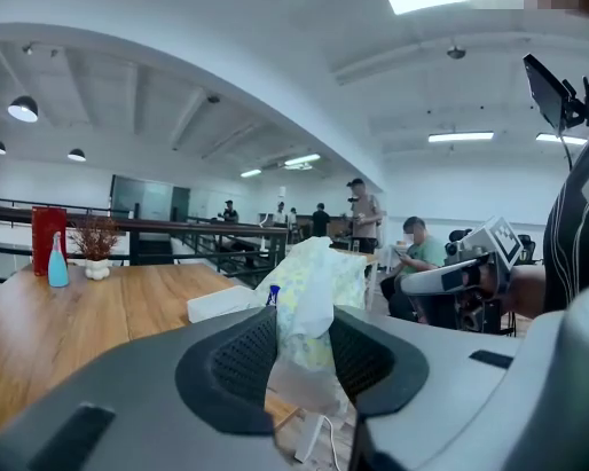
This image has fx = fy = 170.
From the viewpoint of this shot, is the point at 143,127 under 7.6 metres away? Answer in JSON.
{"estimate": true}
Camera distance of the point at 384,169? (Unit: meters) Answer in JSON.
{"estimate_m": 4.31}
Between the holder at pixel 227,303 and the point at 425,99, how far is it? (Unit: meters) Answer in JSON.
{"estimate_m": 4.10}
